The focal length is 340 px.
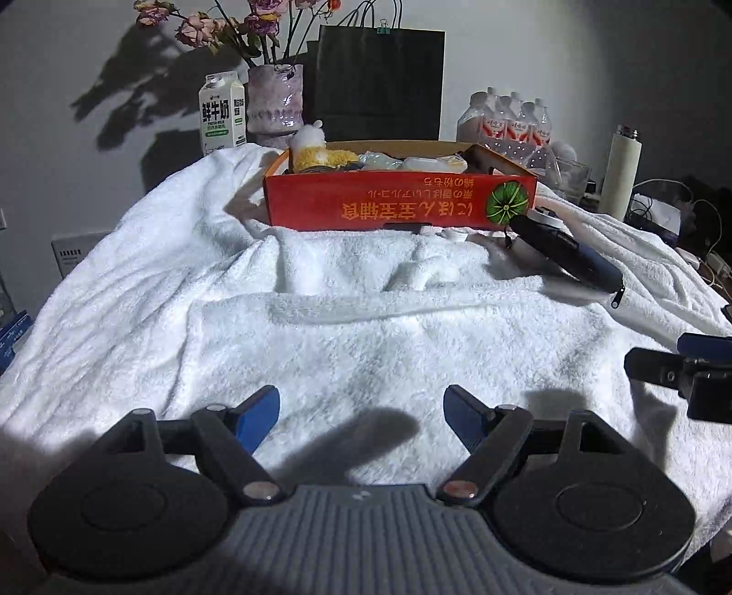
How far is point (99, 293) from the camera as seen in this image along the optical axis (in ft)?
0.853

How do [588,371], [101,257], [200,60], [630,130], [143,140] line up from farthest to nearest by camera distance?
[143,140]
[200,60]
[630,130]
[101,257]
[588,371]

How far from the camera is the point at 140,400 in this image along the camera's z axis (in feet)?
0.560

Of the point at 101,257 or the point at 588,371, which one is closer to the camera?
the point at 588,371

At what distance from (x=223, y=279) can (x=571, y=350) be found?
0.902 feet

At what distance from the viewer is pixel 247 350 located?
0.730 ft

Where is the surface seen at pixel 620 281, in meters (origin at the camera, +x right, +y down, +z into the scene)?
(0.239, -0.023, 0.251)

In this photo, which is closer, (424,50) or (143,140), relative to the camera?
(424,50)

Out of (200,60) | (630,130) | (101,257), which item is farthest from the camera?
(200,60)

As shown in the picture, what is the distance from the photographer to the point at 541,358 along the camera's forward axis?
21.7 cm

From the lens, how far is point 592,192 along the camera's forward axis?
0.728 m

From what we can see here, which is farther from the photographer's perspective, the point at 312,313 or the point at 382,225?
the point at 382,225

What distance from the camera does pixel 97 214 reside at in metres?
0.803

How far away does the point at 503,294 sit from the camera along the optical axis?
26.3cm

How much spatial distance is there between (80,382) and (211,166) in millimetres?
384

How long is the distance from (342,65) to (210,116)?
0.277 metres

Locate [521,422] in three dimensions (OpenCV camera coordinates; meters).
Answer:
(0.045, 0.033, 0.086)

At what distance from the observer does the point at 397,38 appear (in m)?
0.520

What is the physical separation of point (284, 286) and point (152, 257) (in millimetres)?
191

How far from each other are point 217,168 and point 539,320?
0.464m

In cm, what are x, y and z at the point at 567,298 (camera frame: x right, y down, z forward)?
(18.8, -0.7, 27.5)

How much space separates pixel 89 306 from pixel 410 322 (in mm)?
287

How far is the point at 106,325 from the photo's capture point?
9.05 inches
